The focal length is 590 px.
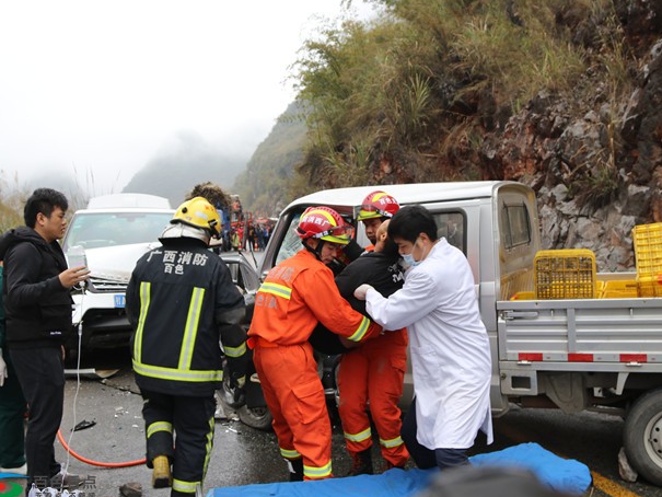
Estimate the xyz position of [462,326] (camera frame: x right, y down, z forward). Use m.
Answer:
(0.72, 0.43, 3.19)

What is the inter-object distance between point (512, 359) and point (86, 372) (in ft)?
17.3

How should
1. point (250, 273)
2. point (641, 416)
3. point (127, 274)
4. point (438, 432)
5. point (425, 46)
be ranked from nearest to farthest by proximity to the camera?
point (438, 432) → point (641, 416) → point (250, 273) → point (127, 274) → point (425, 46)

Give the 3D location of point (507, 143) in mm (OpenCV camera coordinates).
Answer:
(3121, -1851, 10355)

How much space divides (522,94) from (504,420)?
722 cm

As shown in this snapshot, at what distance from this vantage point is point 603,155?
28.0 feet

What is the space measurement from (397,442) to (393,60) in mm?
11604

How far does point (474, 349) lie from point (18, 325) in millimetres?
2893

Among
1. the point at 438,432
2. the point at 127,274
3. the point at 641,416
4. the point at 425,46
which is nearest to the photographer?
the point at 438,432

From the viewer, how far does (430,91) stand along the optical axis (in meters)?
12.9

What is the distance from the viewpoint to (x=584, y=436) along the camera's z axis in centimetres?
488

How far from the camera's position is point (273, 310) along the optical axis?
3587 millimetres

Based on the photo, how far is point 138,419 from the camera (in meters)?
5.80

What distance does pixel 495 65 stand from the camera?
461 inches

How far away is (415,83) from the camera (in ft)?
42.6

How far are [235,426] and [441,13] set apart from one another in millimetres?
11742

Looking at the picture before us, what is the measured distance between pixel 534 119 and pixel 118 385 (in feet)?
25.1

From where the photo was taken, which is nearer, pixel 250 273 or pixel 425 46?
pixel 250 273

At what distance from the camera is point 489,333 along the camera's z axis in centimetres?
407

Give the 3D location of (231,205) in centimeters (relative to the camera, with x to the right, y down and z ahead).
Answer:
(-198, -86, 1178)

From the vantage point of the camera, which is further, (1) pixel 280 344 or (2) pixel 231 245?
(2) pixel 231 245

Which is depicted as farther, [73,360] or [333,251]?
[73,360]

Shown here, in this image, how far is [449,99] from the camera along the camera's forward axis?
12.6 m
